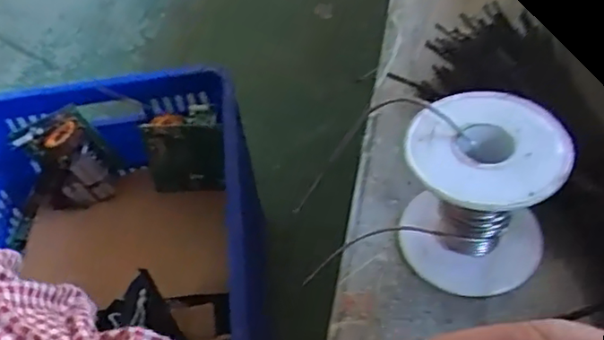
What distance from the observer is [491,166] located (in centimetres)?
23.7

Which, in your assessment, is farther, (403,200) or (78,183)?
(78,183)

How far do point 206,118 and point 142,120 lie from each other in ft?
0.361

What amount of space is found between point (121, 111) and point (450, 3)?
0.695 metres

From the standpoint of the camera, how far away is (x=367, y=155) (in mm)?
334

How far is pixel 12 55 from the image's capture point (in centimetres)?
158.8

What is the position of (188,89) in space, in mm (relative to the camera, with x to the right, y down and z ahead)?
(-172, -122, 958)

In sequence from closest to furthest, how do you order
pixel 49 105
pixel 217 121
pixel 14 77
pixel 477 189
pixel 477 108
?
pixel 477 189
pixel 477 108
pixel 217 121
pixel 49 105
pixel 14 77

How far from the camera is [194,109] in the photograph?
3.088ft

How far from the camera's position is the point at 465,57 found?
1.147 feet

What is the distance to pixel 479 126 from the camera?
25.1 cm

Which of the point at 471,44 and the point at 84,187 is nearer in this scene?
the point at 471,44

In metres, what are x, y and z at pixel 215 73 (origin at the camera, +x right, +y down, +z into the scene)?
(-0.126, -0.141, 0.917)

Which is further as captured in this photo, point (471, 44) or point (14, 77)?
point (14, 77)

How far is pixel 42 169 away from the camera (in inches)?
41.77

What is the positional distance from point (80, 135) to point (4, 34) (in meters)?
0.767

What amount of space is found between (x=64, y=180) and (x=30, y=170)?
0.062m

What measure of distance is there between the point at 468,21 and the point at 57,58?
57.21 inches

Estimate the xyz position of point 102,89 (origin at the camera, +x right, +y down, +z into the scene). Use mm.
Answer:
(-305, -124, 967)

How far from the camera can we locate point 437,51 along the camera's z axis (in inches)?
13.92

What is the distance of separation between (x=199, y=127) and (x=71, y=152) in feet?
0.870

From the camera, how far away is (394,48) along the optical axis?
37.6cm

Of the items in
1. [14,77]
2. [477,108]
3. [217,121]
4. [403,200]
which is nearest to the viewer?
[477,108]
